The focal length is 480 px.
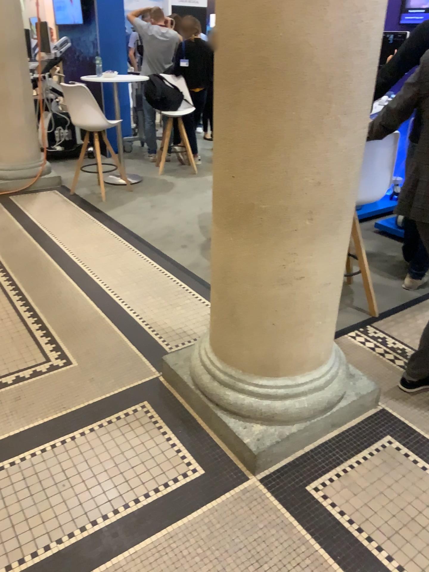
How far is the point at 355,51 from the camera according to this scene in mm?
1396

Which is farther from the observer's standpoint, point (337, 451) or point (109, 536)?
point (337, 451)

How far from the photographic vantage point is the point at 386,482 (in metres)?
1.78

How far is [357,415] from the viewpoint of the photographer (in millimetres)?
2094

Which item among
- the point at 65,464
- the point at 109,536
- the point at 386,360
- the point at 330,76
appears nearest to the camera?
the point at 330,76

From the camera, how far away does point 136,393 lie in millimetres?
2203

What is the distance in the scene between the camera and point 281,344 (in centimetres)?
182

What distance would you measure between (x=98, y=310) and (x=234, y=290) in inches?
52.1

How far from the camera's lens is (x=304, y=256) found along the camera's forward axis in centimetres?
166

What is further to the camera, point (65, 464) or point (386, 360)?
point (386, 360)

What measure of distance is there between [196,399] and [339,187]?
3.49 feet

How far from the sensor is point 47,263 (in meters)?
3.45

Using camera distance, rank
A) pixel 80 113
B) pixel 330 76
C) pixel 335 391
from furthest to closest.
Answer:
pixel 80 113, pixel 335 391, pixel 330 76

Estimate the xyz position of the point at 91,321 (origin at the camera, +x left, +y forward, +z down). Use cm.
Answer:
(71, 274, 21)

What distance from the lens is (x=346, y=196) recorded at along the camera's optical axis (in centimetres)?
164

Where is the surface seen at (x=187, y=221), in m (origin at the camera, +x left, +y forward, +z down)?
(0.25, 4.26, -0.56)

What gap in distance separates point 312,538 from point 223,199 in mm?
1176

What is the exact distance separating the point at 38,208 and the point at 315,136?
146 inches

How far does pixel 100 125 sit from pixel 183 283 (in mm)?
2235

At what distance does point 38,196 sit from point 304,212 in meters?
3.99

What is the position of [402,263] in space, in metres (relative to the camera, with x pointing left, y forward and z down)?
(-1.31, 3.36, -0.15)

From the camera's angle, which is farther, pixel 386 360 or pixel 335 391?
pixel 386 360

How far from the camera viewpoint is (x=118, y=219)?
4.32m
